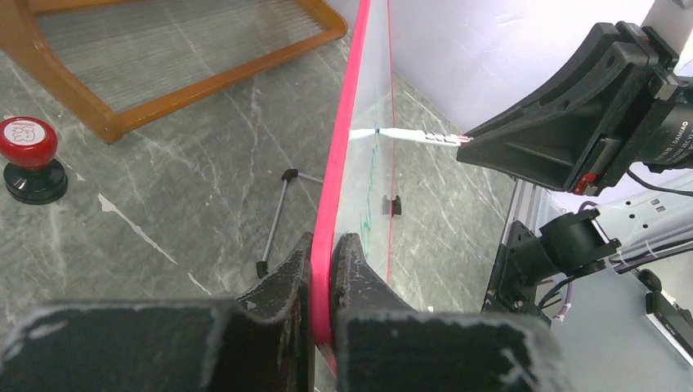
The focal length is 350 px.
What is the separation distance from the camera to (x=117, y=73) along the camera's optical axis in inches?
16.02

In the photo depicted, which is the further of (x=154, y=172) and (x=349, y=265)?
(x=154, y=172)

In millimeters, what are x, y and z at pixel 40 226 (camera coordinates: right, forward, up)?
(-259, 296, -24)

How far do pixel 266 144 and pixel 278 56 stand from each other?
0.558 ft

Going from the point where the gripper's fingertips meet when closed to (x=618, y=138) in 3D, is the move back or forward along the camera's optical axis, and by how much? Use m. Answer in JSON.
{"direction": "forward", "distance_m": 0.069}

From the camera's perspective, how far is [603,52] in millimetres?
218

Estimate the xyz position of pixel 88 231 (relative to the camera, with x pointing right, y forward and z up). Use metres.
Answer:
(-0.229, 0.311, -0.030)

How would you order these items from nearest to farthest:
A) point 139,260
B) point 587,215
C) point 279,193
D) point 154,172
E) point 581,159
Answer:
point 581,159
point 139,260
point 154,172
point 279,193
point 587,215

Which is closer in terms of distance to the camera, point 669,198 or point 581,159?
point 581,159

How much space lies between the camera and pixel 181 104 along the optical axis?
16.48 inches

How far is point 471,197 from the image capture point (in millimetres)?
637

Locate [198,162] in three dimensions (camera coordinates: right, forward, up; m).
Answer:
(-0.167, 0.401, 0.040)

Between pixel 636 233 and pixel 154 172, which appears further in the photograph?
pixel 636 233

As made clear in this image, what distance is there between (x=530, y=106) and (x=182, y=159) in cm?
34.6

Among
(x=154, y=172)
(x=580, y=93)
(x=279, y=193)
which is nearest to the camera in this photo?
(x=580, y=93)

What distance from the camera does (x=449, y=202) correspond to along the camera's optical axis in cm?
59.8

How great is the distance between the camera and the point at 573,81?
0.233 m

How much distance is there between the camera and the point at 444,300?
1.562 ft

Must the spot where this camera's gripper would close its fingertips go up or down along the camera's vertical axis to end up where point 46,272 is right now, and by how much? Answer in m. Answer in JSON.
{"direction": "down", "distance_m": 0.043}

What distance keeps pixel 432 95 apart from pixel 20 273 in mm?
756

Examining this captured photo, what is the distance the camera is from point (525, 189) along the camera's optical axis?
75.2cm

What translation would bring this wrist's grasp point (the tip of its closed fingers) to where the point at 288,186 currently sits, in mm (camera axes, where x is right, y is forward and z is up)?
(-65, 297, 32)

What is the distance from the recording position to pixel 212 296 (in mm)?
335

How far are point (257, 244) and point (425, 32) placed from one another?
59.0 cm

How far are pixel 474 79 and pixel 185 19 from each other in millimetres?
555

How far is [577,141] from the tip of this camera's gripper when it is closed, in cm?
19.0

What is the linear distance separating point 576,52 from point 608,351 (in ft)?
1.934
